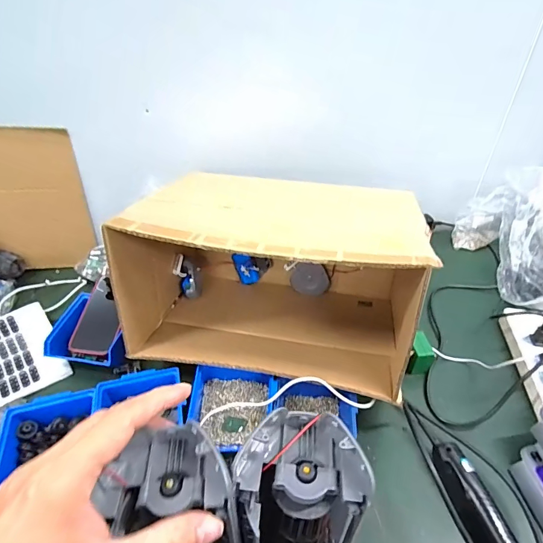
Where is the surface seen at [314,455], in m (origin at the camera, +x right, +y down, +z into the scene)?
(0.030, 0.125, 0.255)

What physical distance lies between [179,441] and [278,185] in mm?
460

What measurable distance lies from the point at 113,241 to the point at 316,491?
1.323 feet

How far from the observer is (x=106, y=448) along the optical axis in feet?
0.692

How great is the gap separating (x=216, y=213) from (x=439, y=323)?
497 millimetres

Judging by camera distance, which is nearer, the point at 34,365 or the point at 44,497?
the point at 44,497

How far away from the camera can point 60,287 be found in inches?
32.63

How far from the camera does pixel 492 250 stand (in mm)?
902

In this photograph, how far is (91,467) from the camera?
0.203m

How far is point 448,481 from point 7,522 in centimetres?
49.1

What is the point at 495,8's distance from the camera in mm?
750

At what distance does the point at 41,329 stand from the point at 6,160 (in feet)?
1.307

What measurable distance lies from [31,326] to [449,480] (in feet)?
2.446

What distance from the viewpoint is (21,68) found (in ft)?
2.684

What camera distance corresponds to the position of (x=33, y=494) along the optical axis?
7.33 inches

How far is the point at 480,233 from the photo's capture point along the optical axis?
0.949 metres

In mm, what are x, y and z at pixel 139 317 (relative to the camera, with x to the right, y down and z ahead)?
(-210, 75, 610)

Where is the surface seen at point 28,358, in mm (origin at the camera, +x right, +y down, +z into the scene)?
(-428, 155, 677)

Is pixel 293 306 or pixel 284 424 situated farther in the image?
pixel 293 306

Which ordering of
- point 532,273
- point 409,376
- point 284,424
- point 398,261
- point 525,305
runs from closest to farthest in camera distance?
point 284,424
point 398,261
point 409,376
point 525,305
point 532,273

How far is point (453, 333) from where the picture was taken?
73.3 cm

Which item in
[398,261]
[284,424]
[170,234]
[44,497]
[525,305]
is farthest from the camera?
[525,305]

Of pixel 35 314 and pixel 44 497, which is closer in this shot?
pixel 44 497
